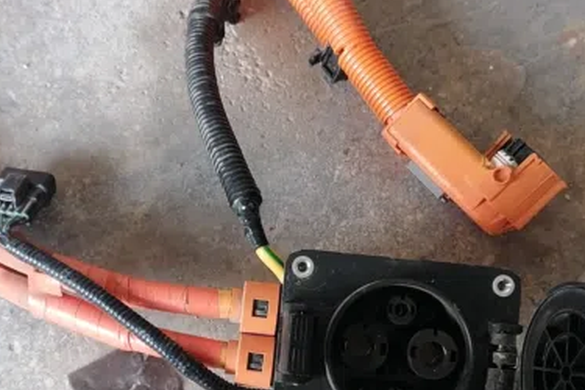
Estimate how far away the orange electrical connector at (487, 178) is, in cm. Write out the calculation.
Edge pixels: (404, 106), (537, 214)
Physical size ≈ 9.9 cm
Size in the image = sqrt((537 - 404)^2 + (214 - 106)^2) = 171 px
Focal length ≈ 1040 px
Distance = focal length * physical size / size in the image = 1040 * 9.9 / 171 = 60.2 cm
